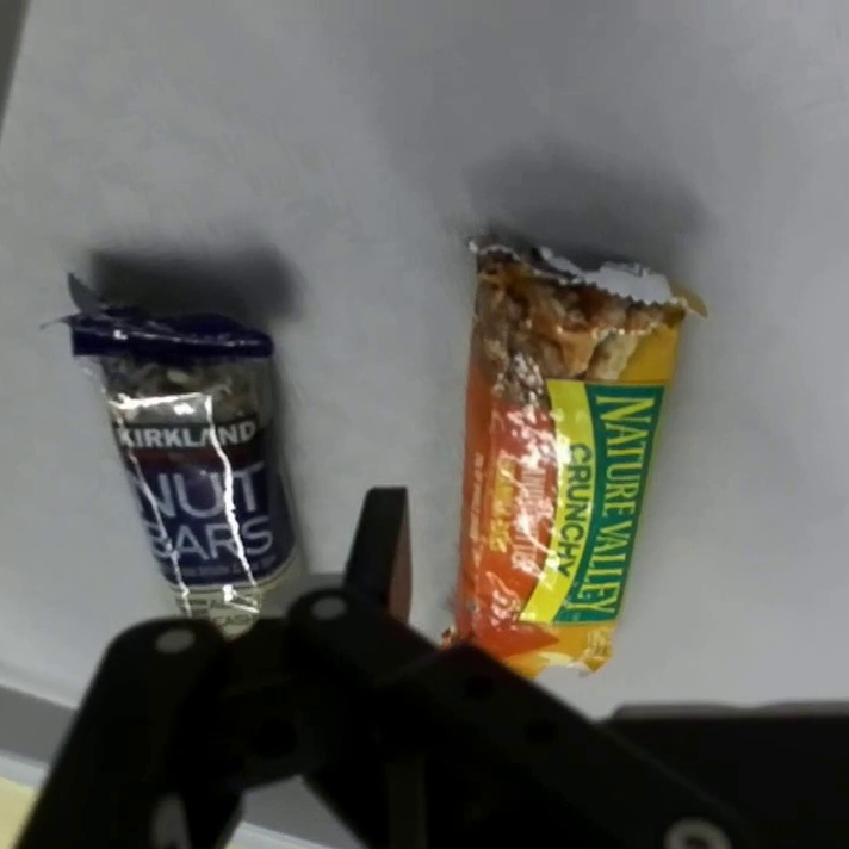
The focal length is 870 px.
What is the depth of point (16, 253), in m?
0.189
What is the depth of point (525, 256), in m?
0.176
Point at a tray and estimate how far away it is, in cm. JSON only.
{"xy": [817, 297], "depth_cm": 19.4}
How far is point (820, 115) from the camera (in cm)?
17.4
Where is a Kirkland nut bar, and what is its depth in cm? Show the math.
Pixel: (192, 465)
Edge pixels: (129, 481), (274, 425)
Apparent size = √((274 - 129)² + (481 - 425)²) = 155 px
True size ≈ 3.5 cm
Depth = focal length · true size / apparent size = 870 · 3.5 / 155 = 19.6 cm
